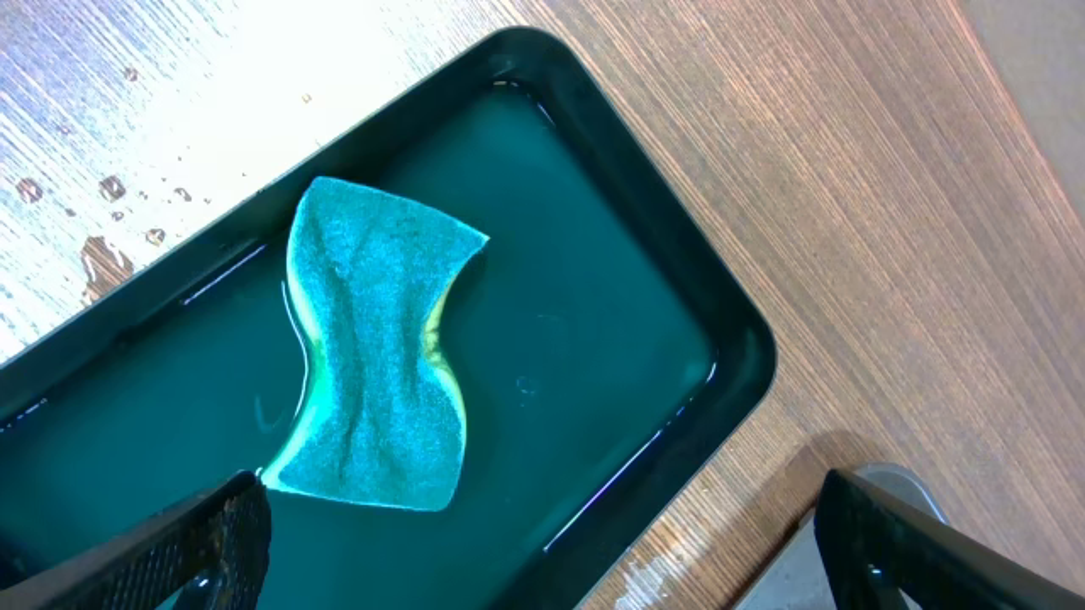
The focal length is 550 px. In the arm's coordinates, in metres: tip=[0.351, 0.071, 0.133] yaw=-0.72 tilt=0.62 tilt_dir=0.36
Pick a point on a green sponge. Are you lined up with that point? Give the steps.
Green sponge: pixel (378, 251)
Where the gripper would land if lowered vertically: (442, 422)
Error right in the image ≈ -0.025 m
Error up in the image ≈ 0.060 m
Image right, in the arm's axes = (cos(yaw), sin(yaw)) = (cos(-0.72), sin(-0.72)) = (0.752, -0.659)
Image up, in the arm's axes = (-sin(yaw), cos(yaw)) = (0.659, 0.752)
Move = error right × image right + error up × image up = -0.025 × (0.752, -0.659) + 0.060 × (0.659, 0.752) = (0.021, 0.062) m
New position = tip + move = (0.351, 0.071) + (0.021, 0.062) = (0.372, 0.133) m
Distance to move = √(0.021² + 0.062²) = 0.065 m
Lined up (within 0.02 m)? 0.065 ≥ 0.02, so no
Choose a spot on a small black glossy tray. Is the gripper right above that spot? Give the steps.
Small black glossy tray: pixel (607, 339)
Where the gripper would land if lowered vertically: (442, 422)
Error right in the image ≈ 0.080 m
Error up in the image ≈ 0.032 m
Image right, in the arm's axes = (cos(yaw), sin(yaw)) = (cos(-0.72), sin(-0.72)) = (0.752, -0.659)
Image up, in the arm's axes = (-sin(yaw), cos(yaw)) = (0.659, 0.752)
Move = error right × image right + error up × image up = 0.080 × (0.752, -0.659) + 0.032 × (0.659, 0.752) = (0.081, -0.029) m
New position = tip + move = (0.351, 0.071) + (0.081, -0.029) = (0.432, 0.042) m
Distance to move = √(0.081² + (-0.029)²) = 0.086 m
Lined up (within 0.02 m)? 0.086 ≥ 0.02, so no
